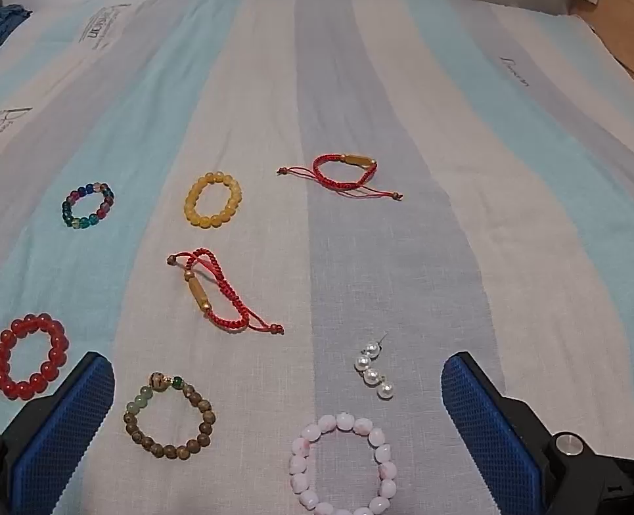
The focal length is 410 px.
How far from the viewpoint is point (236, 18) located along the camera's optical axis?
0.838m

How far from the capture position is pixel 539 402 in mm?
259

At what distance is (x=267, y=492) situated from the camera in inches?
8.38

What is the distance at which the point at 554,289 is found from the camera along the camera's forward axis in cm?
33.1

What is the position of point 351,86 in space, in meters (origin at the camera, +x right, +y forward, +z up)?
(0.059, 0.604, 0.271)

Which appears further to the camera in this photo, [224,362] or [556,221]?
[556,221]

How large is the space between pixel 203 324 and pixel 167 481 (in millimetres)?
120

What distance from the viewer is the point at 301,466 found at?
224 millimetres

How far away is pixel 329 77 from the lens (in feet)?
2.055

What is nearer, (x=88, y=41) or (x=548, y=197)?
(x=548, y=197)

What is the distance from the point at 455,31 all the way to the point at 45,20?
1.180 metres

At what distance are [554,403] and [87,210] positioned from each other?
1.510 feet

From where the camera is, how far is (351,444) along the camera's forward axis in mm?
239

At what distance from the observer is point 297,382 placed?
26.5cm

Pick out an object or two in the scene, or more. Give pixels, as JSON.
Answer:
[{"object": "pink bead bracelet", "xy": [343, 470]}]

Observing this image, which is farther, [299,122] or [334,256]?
[299,122]

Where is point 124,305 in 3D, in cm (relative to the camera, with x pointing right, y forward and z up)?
(-15.1, 29.2, -3.9)

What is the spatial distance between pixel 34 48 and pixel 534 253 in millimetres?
1178
